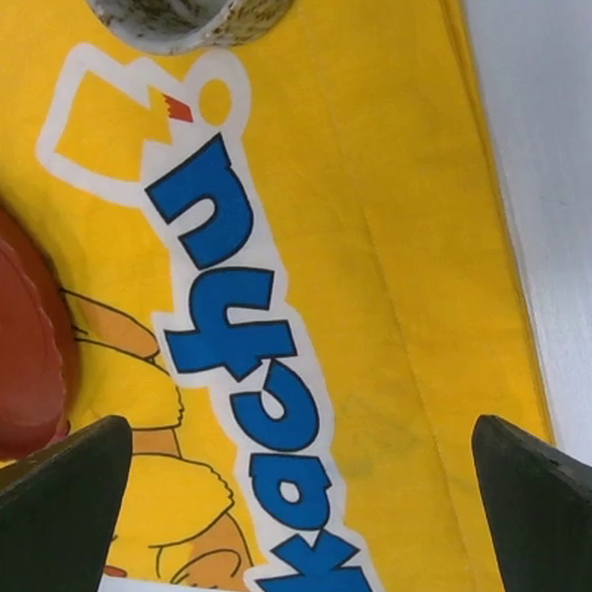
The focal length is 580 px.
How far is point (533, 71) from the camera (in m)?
0.171
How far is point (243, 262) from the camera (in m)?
0.241
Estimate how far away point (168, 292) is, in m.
0.264
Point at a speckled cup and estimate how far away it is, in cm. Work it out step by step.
Location: (162, 21)
Edge pixels: (102, 21), (277, 21)
Size in the image = 277 − 102 = 175 px
Actual size ≈ 5.6 cm
Depth = focal length × actual size ÷ size in the image = 580 × 5.6 ÷ 175 = 18.6 cm
